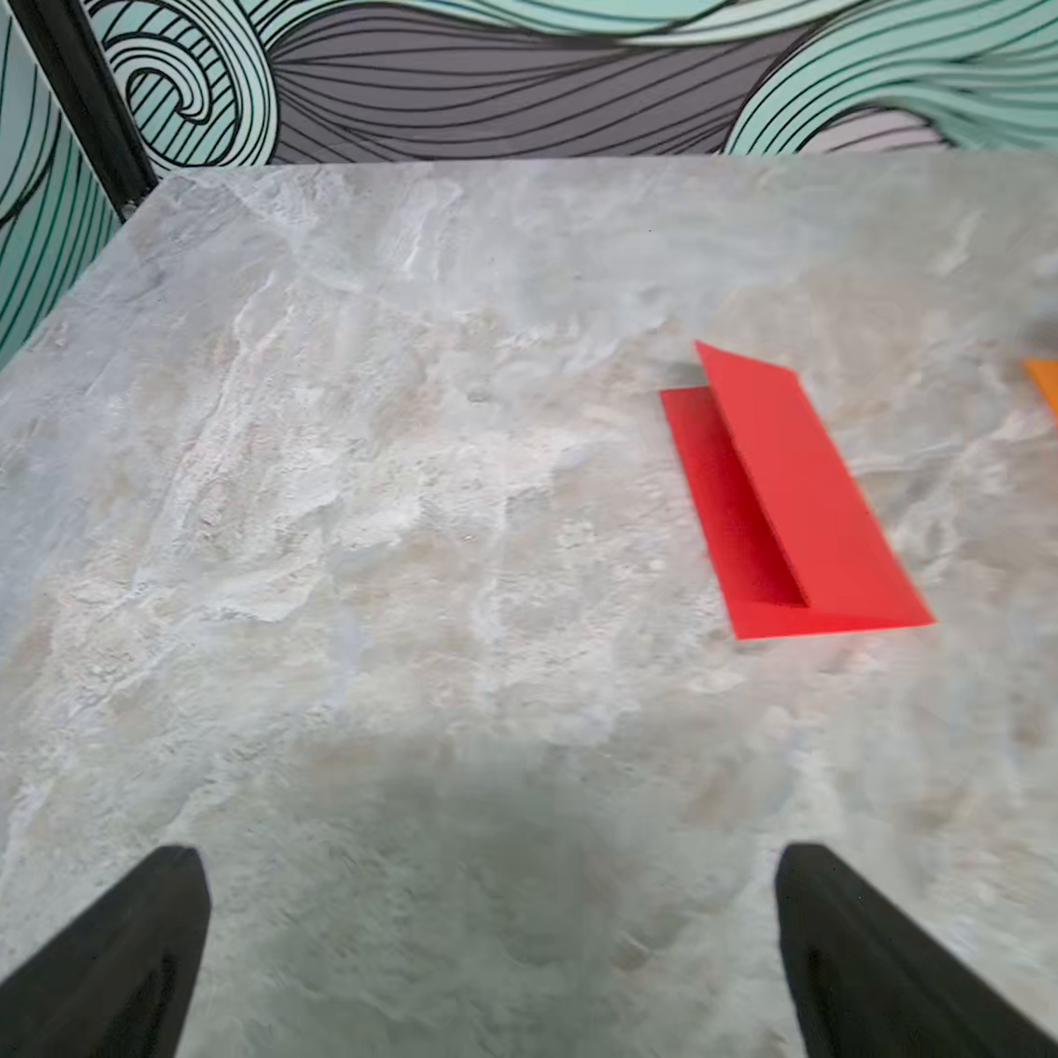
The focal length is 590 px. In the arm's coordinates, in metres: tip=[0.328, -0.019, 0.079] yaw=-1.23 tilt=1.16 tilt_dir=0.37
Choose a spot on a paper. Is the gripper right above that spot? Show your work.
Paper: at (800, 556)
Where the gripper would land: (508, 948)
Error right in the image ≈ 0.104 m
Error up in the image ≈ 0.103 m
Image right, in the arm's axes = (cos(yaw), sin(yaw)) = (cos(-1.23), sin(-1.23)) = (0.334, -0.942)
Image up, in the arm's axes = (-sin(yaw), cos(yaw)) = (0.942, 0.334)
Move = error right * image right + error up * image up = 0.104 * (0.334, -0.942) + 0.103 * (0.942, 0.334) = (0.132, -0.064) m
Target = tip + move = (0.328, -0.019) + (0.132, -0.064) = (0.460, -0.083) m
Distance to move = sqrt(0.132^2 + (-0.064)^2) = 0.147 m
Lined up (within 0.02 m)? 0.147 >= 0.02, so no
